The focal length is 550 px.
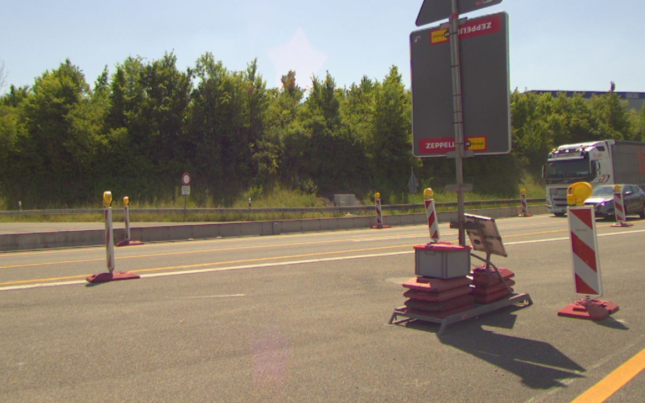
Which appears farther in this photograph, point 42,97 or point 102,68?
point 102,68

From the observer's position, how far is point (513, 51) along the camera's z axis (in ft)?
22.0

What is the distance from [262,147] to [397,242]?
27.4 meters

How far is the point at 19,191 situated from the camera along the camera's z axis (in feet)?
119

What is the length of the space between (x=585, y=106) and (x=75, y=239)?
63.5 m

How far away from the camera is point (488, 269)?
1053cm

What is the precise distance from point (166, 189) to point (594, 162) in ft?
85.8

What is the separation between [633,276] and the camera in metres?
9.80

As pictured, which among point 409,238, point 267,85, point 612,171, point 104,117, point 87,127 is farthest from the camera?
point 267,85

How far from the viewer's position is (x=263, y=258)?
12267mm

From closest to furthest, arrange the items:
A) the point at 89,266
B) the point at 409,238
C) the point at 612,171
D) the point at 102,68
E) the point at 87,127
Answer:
the point at 89,266 < the point at 409,238 < the point at 612,171 < the point at 87,127 < the point at 102,68

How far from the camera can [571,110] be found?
65041 mm

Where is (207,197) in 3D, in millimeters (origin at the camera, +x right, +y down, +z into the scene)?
(-8063, -247, 37754)

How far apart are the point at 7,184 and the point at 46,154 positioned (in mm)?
3386

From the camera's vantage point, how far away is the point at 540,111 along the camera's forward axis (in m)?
61.4

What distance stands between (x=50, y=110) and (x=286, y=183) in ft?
59.9

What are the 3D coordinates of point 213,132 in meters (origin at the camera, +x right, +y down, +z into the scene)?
(-8.69, -5.25, 42.65)

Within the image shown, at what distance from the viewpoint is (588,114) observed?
67.2 m

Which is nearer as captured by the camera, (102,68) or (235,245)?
(235,245)

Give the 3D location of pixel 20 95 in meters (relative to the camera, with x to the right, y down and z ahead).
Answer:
(-27.27, -9.21, 45.90)

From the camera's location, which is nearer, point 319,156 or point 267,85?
point 319,156

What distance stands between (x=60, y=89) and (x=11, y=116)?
4.22 meters

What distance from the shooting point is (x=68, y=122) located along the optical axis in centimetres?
3862
